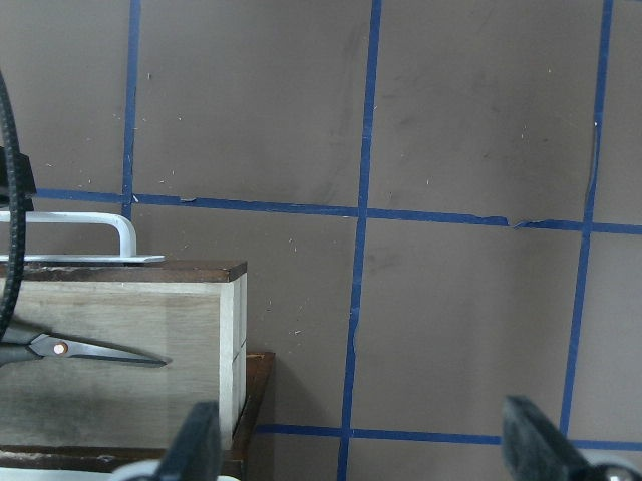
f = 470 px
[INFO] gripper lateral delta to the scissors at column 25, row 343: left: 0.21 meters
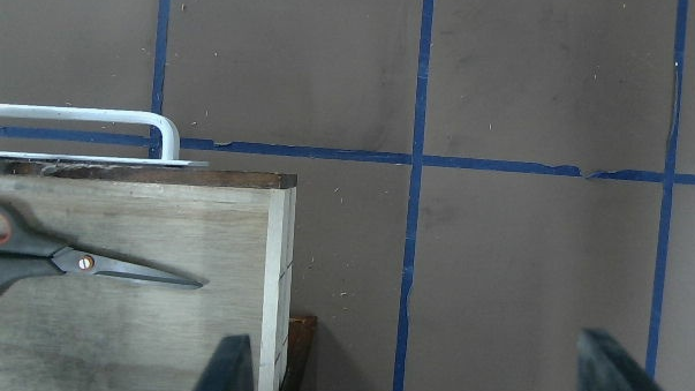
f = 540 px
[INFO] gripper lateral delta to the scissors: left: 0.25 meters
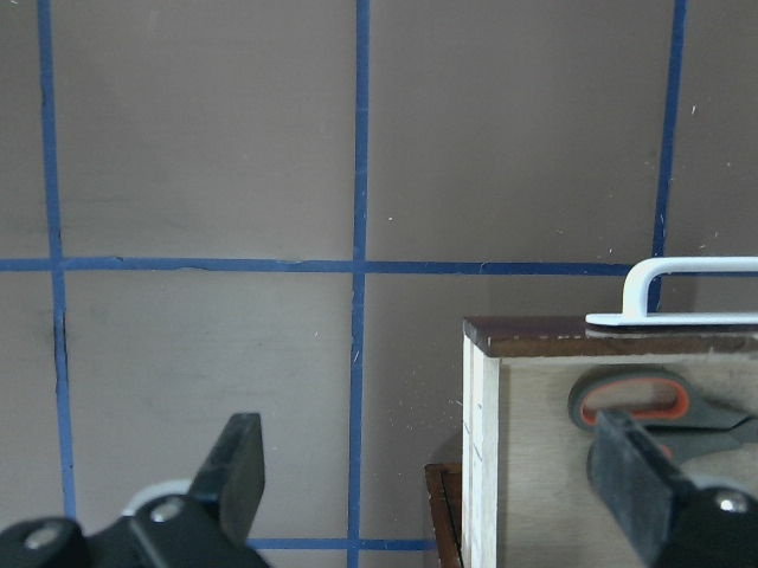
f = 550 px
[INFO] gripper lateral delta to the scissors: right: 0.16 meters
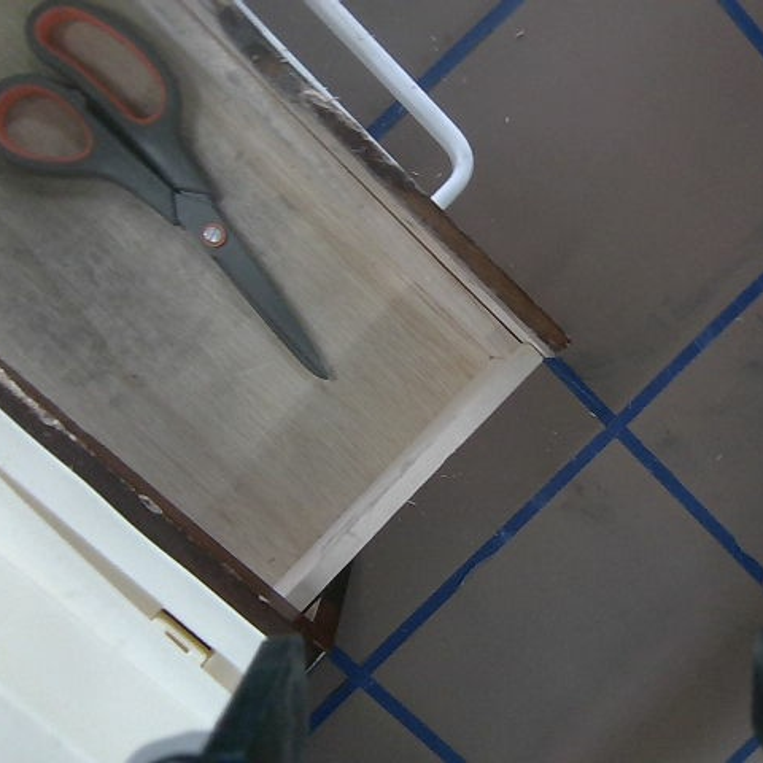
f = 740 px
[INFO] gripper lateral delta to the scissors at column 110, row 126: left: 0.17 meters
